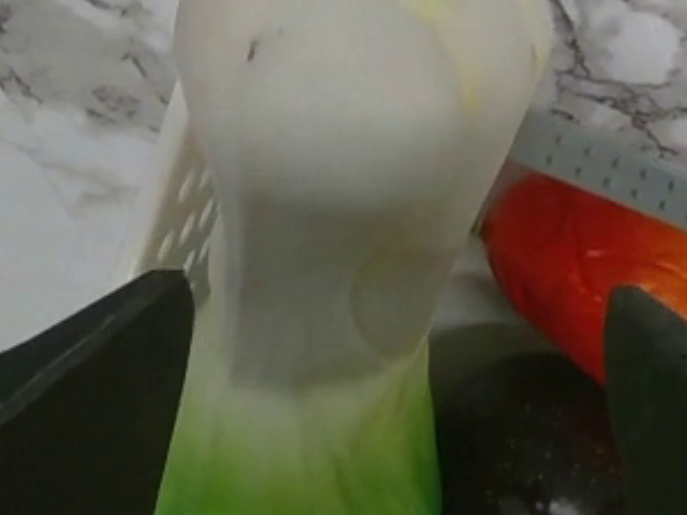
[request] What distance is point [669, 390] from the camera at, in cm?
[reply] 10.6 cm
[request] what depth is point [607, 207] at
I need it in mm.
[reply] 219 mm
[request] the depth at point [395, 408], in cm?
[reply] 19.5 cm
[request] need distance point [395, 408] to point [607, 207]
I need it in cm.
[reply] 7.5 cm
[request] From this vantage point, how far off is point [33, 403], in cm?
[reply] 9.7 cm
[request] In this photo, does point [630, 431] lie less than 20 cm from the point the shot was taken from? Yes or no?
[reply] yes
